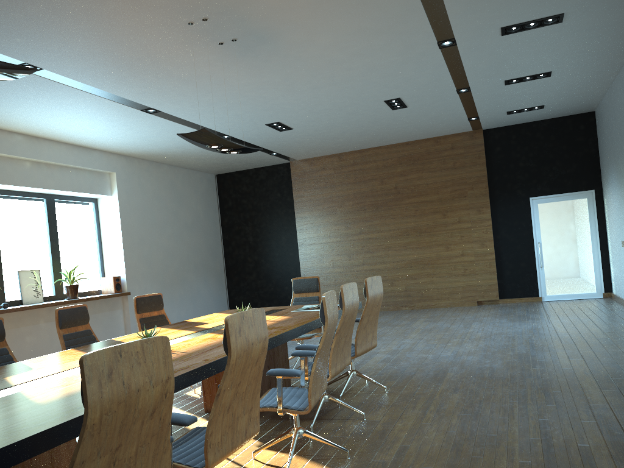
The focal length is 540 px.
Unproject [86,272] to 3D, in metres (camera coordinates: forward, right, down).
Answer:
(9.35, -3.91, 0.24)

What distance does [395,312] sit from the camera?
38.3 feet

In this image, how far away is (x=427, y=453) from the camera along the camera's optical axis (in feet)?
11.7

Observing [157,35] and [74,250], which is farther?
[74,250]

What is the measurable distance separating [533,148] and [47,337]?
9790mm

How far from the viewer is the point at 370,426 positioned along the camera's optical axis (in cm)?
422

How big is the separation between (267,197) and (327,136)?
310cm

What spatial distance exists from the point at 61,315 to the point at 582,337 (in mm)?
6144

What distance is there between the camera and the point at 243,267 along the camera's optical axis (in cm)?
1358

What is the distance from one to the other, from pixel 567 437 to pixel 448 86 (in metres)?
5.84

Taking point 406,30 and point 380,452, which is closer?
point 380,452

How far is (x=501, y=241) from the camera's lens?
449 inches

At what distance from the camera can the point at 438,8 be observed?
539 centimetres

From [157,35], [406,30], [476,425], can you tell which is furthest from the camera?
[406,30]

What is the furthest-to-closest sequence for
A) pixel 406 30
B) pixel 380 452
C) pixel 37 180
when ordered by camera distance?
pixel 37 180 → pixel 406 30 → pixel 380 452

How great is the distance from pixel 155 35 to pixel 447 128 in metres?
7.12

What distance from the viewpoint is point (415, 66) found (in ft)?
23.1

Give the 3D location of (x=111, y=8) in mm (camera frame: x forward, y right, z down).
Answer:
(4752, -1767, -2202)

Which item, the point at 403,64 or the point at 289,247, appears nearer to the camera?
the point at 403,64

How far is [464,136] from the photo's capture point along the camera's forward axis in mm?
11500

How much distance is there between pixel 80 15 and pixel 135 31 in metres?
0.56

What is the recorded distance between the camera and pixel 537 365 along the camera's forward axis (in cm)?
570

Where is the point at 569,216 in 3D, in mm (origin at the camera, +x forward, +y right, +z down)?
(10952, 5223, -859)
